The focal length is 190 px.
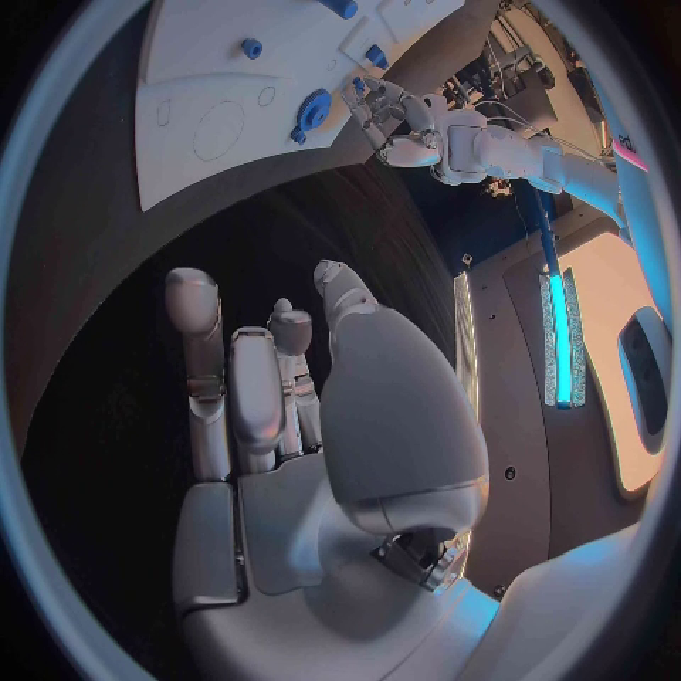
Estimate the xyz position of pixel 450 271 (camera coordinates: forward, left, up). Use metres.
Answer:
(2.799, -1.942, 0.913)

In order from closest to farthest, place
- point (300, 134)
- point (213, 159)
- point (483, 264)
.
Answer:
point (213, 159) < point (300, 134) < point (483, 264)

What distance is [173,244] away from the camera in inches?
7.89

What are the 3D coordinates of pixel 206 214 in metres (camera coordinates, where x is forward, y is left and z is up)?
(0.226, 0.194, 0.150)

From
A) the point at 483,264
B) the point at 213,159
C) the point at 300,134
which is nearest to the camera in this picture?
the point at 213,159

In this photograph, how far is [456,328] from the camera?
2.368m

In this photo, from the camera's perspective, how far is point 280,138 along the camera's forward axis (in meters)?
0.219

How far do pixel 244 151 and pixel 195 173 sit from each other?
0.074 metres

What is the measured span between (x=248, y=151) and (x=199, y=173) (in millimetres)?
76

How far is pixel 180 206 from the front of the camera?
0.545 ft

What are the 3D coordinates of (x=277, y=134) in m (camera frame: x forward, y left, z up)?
(0.206, 0.083, 0.236)

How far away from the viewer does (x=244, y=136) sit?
167 millimetres

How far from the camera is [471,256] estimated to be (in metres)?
2.527

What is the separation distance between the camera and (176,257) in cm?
20.5

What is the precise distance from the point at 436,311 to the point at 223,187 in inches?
79.13

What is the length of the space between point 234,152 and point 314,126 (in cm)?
12.7

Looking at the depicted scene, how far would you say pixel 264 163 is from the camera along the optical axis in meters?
0.248

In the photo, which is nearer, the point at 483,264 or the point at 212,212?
the point at 212,212

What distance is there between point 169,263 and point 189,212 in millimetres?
64

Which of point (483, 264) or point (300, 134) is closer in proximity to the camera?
point (300, 134)

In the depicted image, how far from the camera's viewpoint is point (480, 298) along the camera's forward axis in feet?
7.382
